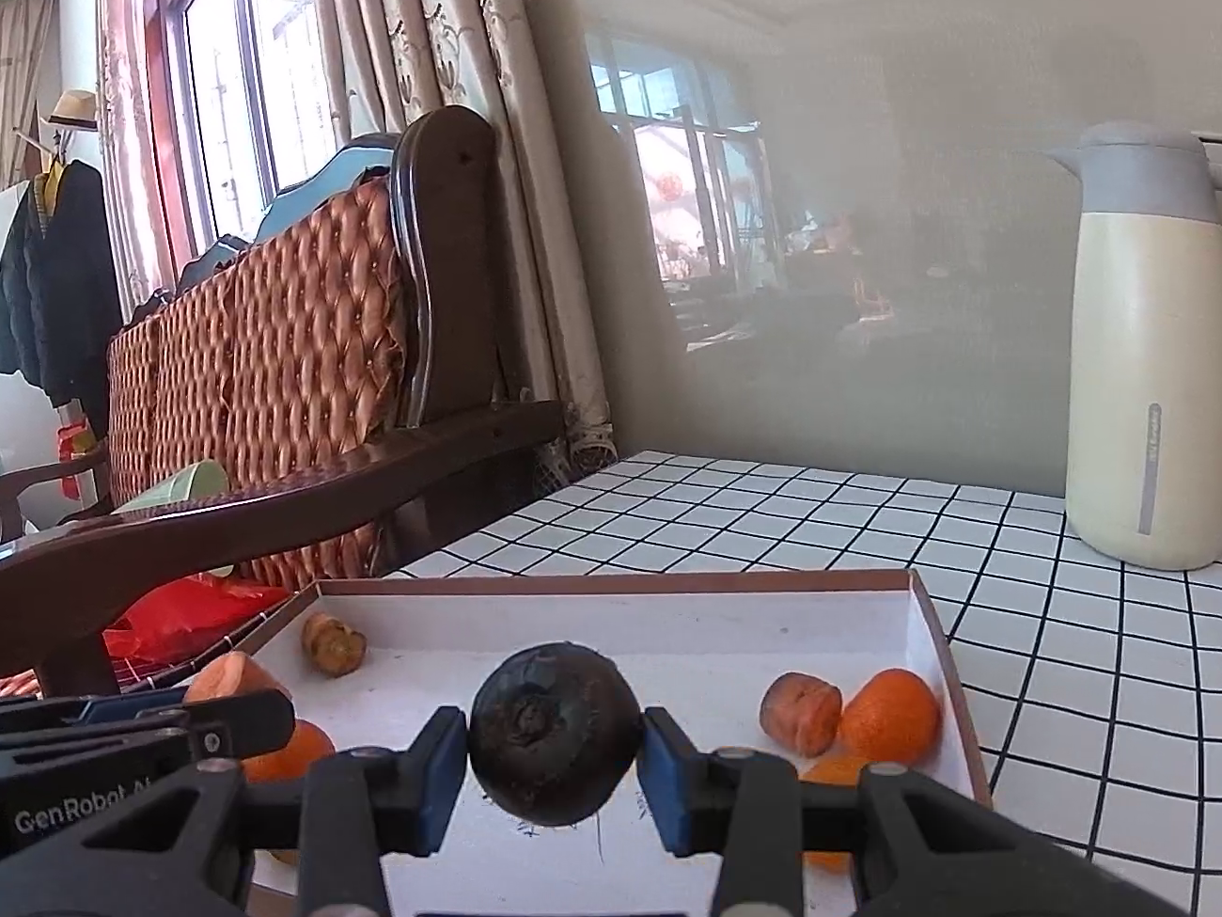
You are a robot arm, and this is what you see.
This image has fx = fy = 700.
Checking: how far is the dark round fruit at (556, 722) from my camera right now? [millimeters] It's about 132 millimeters away.
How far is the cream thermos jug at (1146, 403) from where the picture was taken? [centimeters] Estimated at 28.6 centimeters.
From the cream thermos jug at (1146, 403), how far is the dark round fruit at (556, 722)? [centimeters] I get 39.0 centimeters.
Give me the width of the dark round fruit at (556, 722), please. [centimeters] Approximately 3.4 centimeters.
